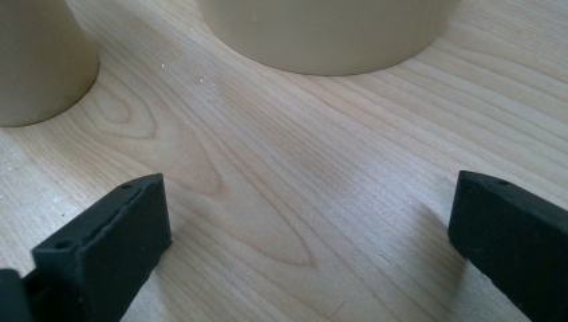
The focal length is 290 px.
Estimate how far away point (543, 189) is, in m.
0.10
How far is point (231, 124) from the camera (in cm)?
11.6
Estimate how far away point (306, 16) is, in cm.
10.3
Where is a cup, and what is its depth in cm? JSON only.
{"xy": [318, 36], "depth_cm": 11.0}
